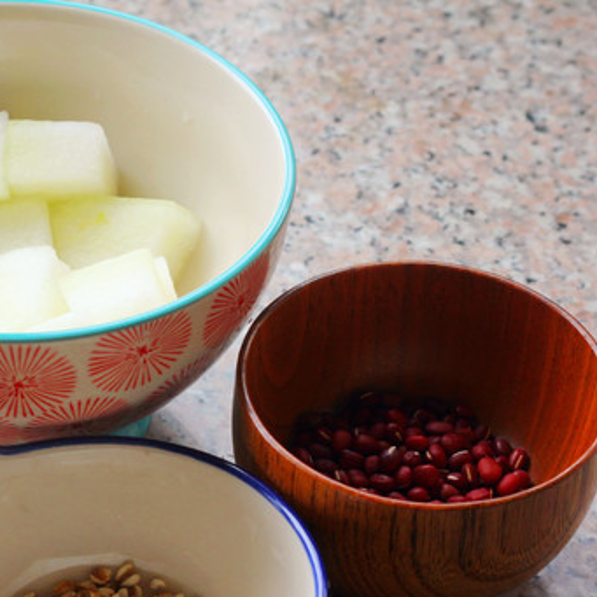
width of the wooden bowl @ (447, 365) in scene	0.111 m
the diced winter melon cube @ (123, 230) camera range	0.669 m
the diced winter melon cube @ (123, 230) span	0.046 m
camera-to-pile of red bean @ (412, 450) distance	0.637 m
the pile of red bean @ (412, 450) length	0.068 m
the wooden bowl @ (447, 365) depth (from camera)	0.664 m
